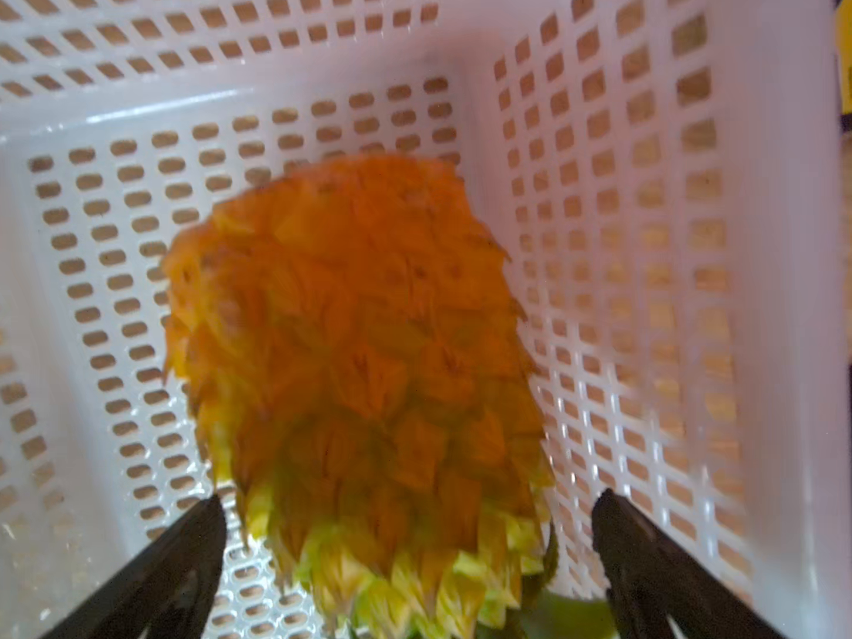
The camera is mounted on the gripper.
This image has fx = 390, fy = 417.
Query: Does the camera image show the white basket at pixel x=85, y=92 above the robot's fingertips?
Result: Yes
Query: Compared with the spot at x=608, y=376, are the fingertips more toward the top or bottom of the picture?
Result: Bottom
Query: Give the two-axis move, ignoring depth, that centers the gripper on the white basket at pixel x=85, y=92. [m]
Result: Left 0.119 m and up 0.085 m
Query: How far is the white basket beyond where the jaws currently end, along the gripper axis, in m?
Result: 0.094 m
